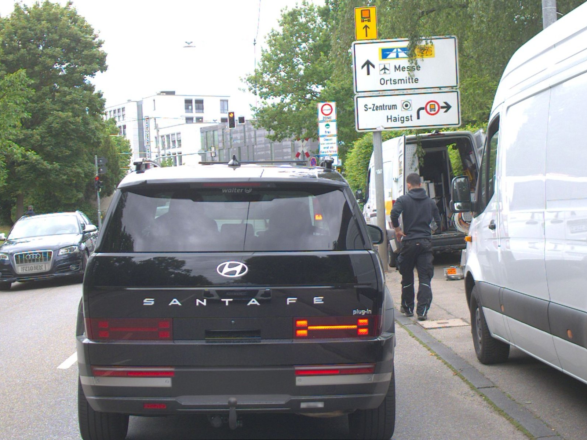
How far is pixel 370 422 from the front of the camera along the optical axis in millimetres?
7295

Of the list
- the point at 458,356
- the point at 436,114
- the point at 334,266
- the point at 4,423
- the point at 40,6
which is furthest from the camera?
the point at 40,6

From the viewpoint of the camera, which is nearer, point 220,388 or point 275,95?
point 220,388

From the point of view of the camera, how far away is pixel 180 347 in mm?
6737

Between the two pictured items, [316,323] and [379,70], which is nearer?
[316,323]

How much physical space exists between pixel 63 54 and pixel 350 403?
54368mm

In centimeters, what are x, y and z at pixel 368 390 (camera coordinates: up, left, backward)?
(-91, -40, -675)

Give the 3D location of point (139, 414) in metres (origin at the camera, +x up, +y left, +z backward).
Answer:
(-1.04, 0.82, -6.74)

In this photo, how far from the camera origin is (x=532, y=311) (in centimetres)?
871

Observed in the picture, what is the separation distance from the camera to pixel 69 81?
59740 millimetres

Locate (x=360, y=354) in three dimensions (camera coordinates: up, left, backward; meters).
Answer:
(-0.72, -0.36, -6.73)

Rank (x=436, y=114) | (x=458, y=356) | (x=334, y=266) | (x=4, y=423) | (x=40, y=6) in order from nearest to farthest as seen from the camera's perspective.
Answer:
(x=334, y=266) < (x=4, y=423) < (x=458, y=356) < (x=436, y=114) < (x=40, y=6)

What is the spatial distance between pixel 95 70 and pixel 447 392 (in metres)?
51.8

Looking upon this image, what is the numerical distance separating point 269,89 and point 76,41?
34.0 feet

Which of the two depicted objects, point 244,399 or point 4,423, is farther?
point 4,423

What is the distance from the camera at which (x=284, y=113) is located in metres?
64.9

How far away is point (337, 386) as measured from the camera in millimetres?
6742

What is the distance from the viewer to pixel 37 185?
60163mm

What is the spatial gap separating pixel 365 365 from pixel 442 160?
20436mm

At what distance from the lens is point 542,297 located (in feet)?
27.6

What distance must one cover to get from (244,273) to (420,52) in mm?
18018

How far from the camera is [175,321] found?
22.1ft

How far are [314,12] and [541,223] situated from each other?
56818mm
